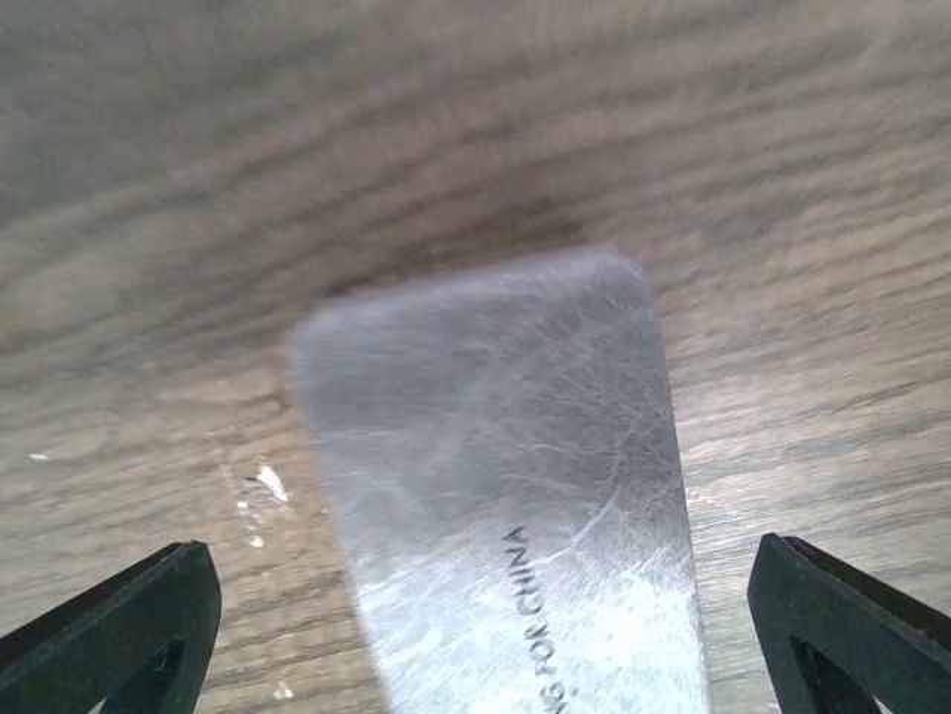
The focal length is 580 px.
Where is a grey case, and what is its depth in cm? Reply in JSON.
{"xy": [491, 415], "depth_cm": 9.9}
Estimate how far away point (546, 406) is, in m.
0.098
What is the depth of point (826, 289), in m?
0.126
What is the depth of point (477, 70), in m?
0.120
